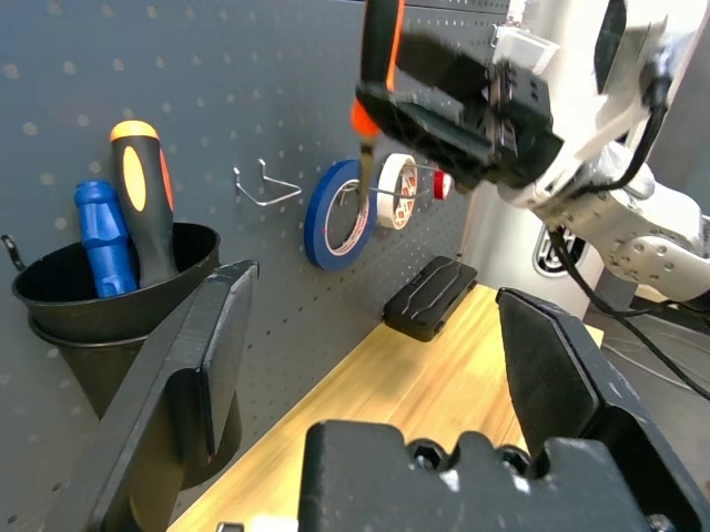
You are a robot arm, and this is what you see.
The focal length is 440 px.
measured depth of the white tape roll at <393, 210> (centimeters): 50.5
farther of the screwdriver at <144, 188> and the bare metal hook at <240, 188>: bare metal hook
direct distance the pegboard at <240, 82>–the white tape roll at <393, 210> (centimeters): 24.5
